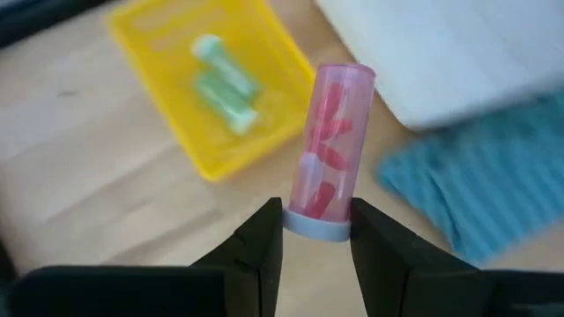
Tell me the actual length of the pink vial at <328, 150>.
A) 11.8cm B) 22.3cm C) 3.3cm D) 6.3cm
D
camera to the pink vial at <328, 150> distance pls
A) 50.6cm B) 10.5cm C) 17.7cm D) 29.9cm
B
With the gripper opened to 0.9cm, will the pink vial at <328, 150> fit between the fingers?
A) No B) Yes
A
